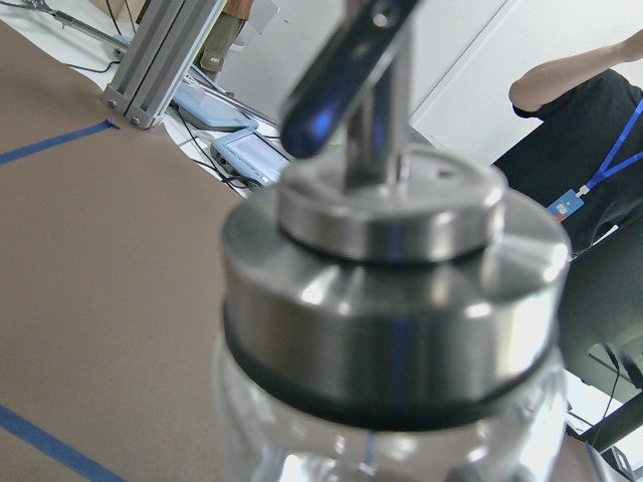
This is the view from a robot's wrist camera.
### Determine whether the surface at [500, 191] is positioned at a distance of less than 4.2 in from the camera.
No

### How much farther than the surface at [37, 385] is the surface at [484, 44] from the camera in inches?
~74.7 in

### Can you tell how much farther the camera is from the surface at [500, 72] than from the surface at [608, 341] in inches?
~55.9 in

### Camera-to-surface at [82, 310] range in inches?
~13.0 in

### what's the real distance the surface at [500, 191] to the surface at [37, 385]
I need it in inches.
~11.2 in

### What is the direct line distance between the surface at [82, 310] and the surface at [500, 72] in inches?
~90.0 in

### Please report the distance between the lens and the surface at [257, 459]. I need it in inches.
~10.1 in

